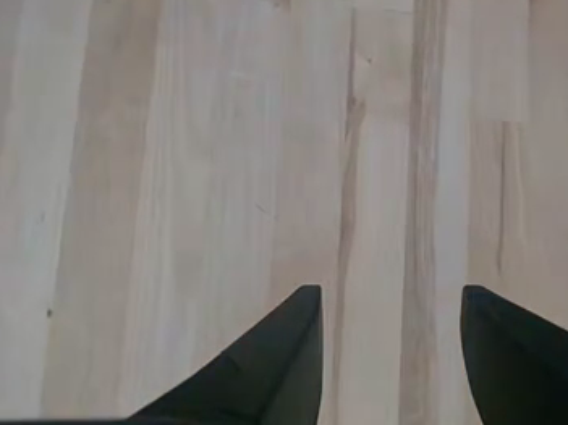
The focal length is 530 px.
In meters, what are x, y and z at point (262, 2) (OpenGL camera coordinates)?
(-0.015, 0.156, -0.390)

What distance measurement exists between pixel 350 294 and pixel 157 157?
0.163 m

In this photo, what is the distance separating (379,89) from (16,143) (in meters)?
0.254

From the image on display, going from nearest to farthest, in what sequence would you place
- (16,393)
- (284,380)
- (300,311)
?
(284,380), (300,311), (16,393)

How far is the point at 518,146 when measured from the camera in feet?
1.244

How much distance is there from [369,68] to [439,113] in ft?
0.203

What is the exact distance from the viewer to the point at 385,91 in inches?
15.07

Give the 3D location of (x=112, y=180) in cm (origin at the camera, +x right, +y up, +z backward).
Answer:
(-11.5, 2.2, -36.9)

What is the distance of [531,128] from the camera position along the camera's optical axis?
1.251 ft

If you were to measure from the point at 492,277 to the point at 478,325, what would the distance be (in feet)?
0.985

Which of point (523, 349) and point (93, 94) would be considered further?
point (93, 94)

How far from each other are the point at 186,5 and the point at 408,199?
0.214 meters

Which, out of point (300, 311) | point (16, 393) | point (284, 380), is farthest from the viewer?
point (16, 393)

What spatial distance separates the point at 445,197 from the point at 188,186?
0.600 ft

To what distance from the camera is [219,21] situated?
0.387 metres

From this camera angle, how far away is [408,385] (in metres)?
0.353

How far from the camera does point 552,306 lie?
0.363 m

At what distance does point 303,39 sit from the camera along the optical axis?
15.23 inches

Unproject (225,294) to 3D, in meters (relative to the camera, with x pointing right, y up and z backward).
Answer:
(-0.038, -0.056, -0.359)

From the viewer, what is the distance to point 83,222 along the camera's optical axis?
0.364 metres

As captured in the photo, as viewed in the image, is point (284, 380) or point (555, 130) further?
point (555, 130)

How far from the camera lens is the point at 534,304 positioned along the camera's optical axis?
1.191 ft
